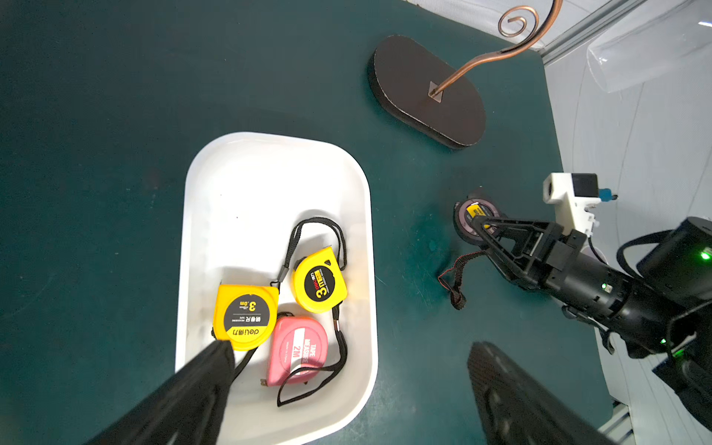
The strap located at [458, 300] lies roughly 11.8 in from the fingertips.
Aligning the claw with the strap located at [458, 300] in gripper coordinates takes 5.8 in to the right and 6.6 in down.
